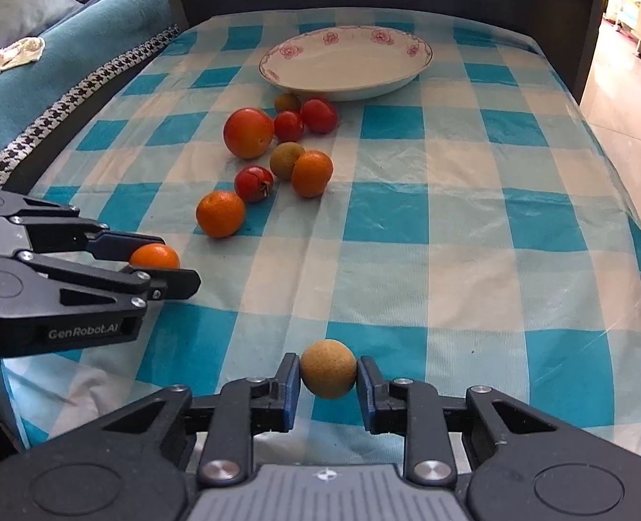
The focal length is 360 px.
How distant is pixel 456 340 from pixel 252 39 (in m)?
0.50

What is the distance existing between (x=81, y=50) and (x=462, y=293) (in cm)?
53.1

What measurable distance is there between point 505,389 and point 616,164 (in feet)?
2.73

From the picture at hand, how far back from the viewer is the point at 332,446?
15.9 centimetres

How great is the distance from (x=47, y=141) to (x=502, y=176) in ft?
1.57

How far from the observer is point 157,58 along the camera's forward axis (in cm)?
46.5

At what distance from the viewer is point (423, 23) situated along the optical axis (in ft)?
1.34

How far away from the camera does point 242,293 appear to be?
21.9cm

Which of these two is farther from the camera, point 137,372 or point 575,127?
point 575,127

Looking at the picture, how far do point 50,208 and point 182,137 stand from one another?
189 mm

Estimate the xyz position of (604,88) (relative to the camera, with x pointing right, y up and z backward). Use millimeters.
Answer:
(981, 621, -853)

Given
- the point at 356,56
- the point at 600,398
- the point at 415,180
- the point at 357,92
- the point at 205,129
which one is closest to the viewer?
the point at 600,398

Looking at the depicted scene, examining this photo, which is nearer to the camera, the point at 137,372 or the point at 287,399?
the point at 287,399

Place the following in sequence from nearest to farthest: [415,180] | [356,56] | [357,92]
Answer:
[415,180]
[357,92]
[356,56]

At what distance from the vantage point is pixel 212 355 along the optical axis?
0.20 m

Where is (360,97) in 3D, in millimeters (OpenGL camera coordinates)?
(36, 150, -305)

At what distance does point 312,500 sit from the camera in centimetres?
4.8

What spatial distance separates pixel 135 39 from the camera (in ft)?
1.42

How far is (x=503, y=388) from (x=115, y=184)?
356 millimetres

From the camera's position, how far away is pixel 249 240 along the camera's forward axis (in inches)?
9.58

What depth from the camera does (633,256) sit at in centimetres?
18.0

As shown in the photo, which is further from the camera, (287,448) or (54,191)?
(54,191)

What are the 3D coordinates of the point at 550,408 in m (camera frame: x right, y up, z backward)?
(0.117, -0.073, -0.144)
